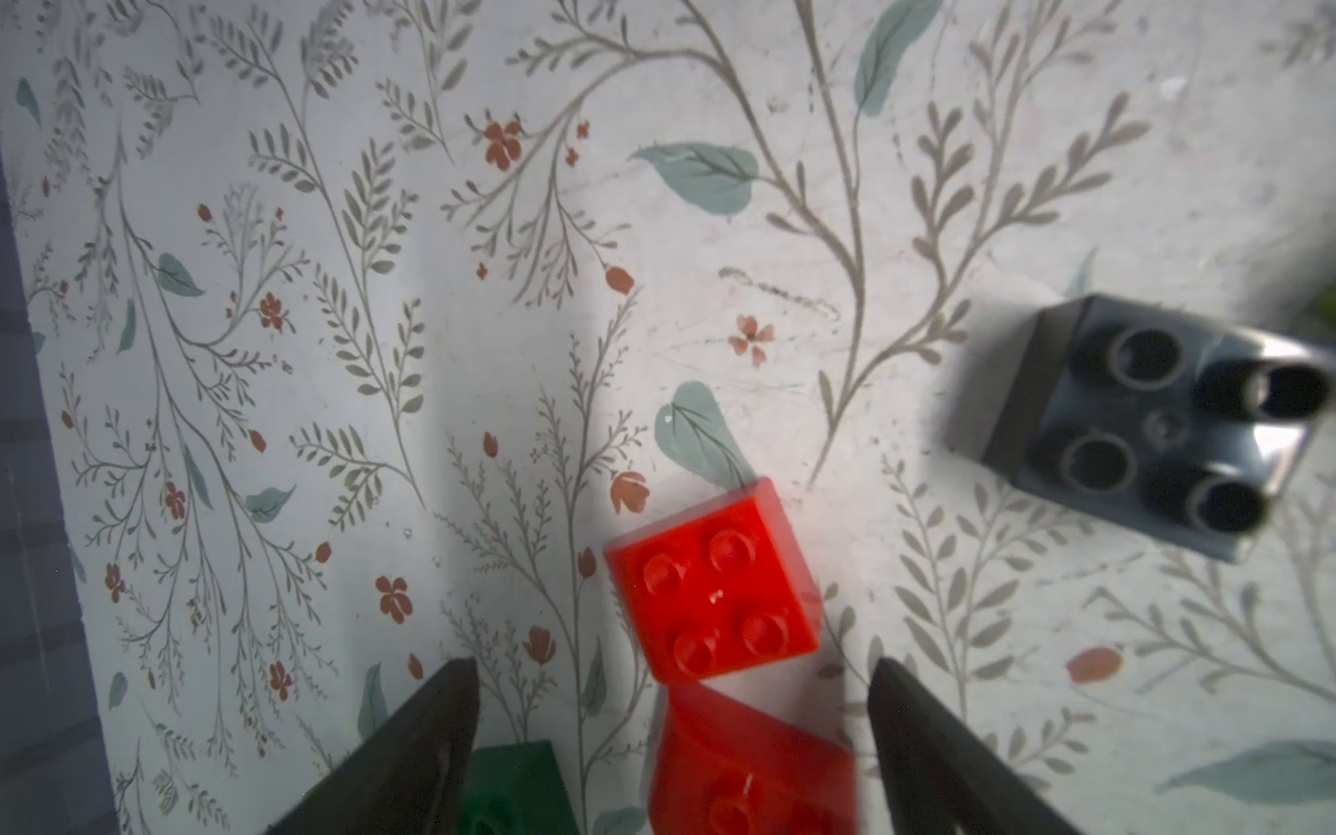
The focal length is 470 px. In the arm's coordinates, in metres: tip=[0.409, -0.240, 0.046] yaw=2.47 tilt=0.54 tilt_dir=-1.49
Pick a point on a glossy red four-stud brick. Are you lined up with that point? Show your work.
Glossy red four-stud brick: at (711, 590)
Where the gripper would land: (681, 658)
Gap right in the picture ≈ 0.007 m
Gap up in the picture ≈ 0.016 m
Picture right, in the arm's axes = (cos(yaw), sin(yaw)) = (cos(2.47), sin(2.47)) = (-0.783, 0.622)
Picture up, in the arm's axes = (-sin(yaw), cos(yaw)) = (-0.622, -0.783)
Move = gap right × picture right + gap up × picture up = 0.007 × (-0.783, 0.622) + 0.016 × (-0.622, -0.783) = (-0.015, -0.008) m
Goal = tip + move = (0.409, -0.240) + (-0.015, -0.008) = (0.394, -0.248) m
Distance to move = √((-0.015)² + (-0.008)²) = 0.017 m
Lined up (within 0.02 m)? 0.017 < 0.02, so yes
